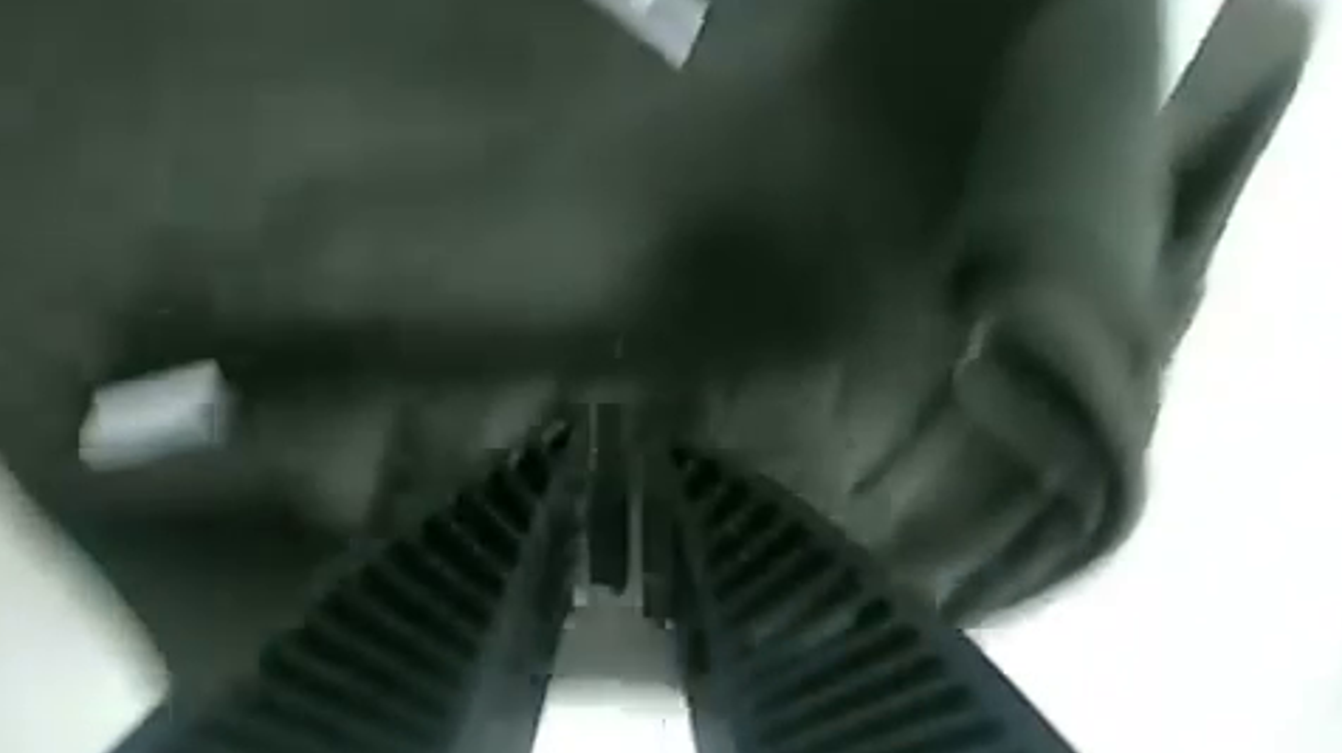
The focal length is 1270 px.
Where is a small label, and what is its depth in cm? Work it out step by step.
Position in the image: (153, 415)
Opposite edges: (81, 437), (226, 401)
Size in pixels = sqrt((226 - 81)**2 + (437 - 401)**2) = 149 px
True size ~ 2.2 cm
Distance = focal length * true size / size in pixels = 1270 * 2.2 / 149 = 18.8 cm
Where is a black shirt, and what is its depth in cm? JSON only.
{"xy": [472, 100], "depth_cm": 17.7}
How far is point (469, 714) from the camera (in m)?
0.089
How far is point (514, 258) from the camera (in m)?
0.182
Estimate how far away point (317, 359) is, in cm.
18.2
